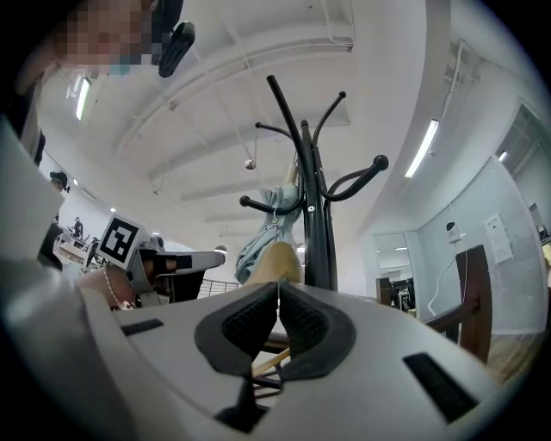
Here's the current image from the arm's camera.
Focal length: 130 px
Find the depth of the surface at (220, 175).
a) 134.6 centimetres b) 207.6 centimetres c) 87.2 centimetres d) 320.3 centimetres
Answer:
d
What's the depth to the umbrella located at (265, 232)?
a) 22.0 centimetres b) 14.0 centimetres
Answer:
a
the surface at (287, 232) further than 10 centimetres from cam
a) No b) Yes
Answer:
b
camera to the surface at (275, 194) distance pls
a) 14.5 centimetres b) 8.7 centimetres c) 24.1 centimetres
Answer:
c
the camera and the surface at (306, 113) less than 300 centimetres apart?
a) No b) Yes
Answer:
b
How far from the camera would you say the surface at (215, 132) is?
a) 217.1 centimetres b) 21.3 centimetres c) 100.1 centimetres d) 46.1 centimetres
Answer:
a
